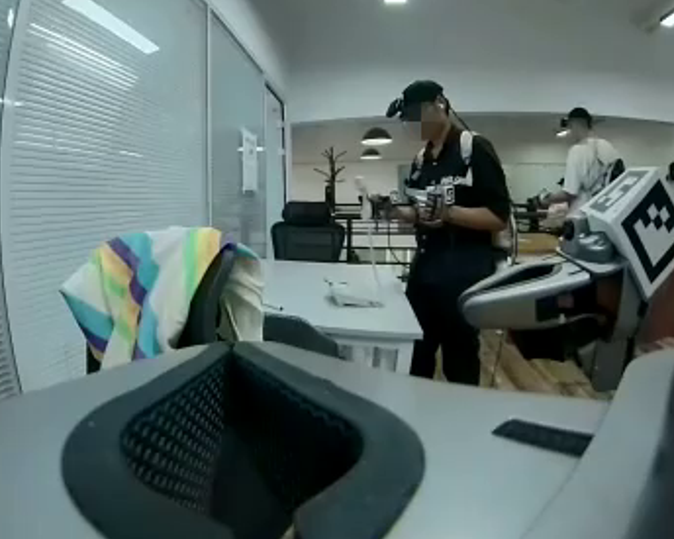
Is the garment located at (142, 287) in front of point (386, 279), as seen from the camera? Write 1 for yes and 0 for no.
1
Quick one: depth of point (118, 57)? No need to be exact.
625 millimetres
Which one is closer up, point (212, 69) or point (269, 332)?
Point (269, 332)
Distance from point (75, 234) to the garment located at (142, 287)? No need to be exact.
557 millimetres
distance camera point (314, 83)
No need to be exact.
3032 millimetres
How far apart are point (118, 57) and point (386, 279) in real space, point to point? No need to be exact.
1584 millimetres
